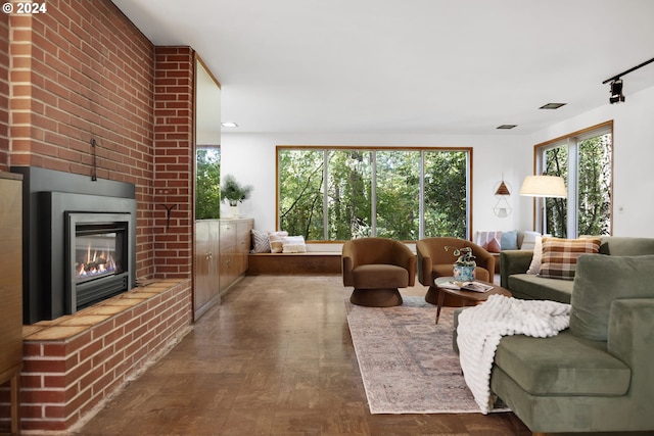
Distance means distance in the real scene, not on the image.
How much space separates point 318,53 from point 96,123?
81.4 inches

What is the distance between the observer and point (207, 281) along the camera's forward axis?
4805mm

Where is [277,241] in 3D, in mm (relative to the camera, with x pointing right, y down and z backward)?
(-876, 415, -7859)

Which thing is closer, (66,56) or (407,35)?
(66,56)

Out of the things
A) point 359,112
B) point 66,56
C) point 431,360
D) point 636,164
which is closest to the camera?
point 66,56

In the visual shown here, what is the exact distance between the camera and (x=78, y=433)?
2.13 metres

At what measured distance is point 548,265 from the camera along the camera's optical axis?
14.3ft

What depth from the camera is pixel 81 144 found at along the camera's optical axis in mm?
2855

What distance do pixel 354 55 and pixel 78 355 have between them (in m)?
3.34

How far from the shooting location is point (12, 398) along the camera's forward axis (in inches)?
80.4

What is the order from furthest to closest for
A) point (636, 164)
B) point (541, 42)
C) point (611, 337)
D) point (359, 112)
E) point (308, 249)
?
point (308, 249) → point (359, 112) → point (636, 164) → point (541, 42) → point (611, 337)

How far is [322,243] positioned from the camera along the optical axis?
837 centimetres

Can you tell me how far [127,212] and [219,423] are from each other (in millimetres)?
1811

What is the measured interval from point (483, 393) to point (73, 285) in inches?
93.4

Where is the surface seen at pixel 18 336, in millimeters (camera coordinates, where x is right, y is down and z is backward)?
(-1404, 540, -2027)

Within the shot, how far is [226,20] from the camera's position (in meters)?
3.47

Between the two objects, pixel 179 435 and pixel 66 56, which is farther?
pixel 66 56

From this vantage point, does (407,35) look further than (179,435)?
Yes

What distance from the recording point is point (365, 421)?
2.26 m

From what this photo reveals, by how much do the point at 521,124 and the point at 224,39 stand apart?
214 inches

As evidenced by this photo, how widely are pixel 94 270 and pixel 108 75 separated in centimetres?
140

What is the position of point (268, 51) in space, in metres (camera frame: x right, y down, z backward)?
(-0.54, -1.54, -4.12)

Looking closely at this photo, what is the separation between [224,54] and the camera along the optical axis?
4.23m
